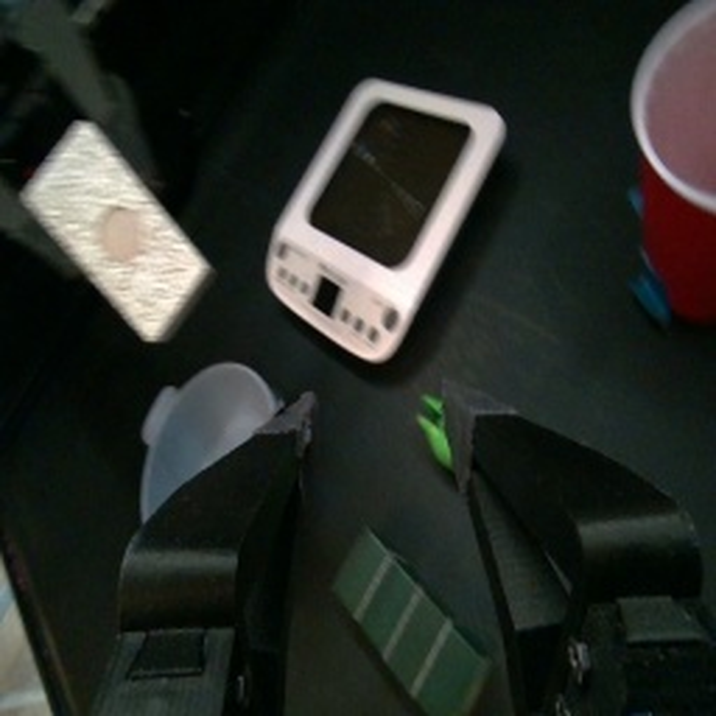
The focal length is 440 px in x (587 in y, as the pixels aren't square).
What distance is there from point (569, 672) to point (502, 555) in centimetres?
3.3

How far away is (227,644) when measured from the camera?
0.226 ft

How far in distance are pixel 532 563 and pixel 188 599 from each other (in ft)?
0.267

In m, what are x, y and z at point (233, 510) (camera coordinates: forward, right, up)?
(0.081, -0.023, -0.021)

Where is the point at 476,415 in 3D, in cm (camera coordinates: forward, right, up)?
(11.8, 3.1, -1.2)

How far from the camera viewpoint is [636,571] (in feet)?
0.232

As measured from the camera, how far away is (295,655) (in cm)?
29.7

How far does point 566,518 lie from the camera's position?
76 millimetres

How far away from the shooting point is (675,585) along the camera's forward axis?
0.071 meters

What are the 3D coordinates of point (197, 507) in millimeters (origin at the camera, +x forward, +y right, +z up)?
(82, -31, -21)

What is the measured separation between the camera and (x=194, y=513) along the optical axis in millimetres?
80

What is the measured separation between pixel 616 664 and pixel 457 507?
0.230 meters

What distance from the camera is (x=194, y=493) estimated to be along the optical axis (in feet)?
0.287

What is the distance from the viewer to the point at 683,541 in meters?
0.072

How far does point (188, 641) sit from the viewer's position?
6.9 cm

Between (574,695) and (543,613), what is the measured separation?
0.085ft
